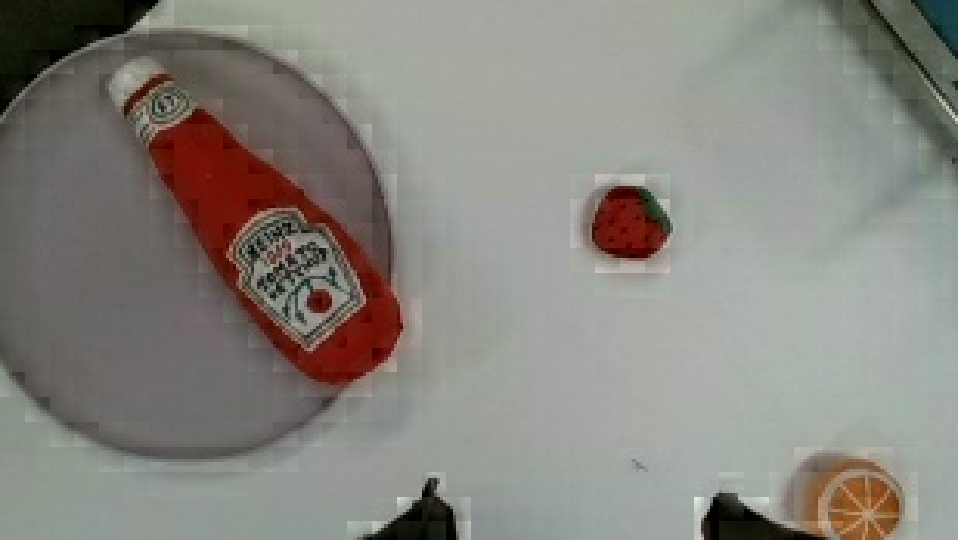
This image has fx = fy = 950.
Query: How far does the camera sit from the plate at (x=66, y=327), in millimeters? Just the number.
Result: 530
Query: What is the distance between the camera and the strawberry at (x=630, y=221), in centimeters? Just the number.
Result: 55.7
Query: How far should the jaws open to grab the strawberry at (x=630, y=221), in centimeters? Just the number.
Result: 4.3
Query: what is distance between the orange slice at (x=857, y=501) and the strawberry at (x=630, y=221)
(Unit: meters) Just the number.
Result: 0.210
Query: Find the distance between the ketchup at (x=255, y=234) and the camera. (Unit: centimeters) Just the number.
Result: 47.3
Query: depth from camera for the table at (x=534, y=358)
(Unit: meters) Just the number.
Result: 0.560
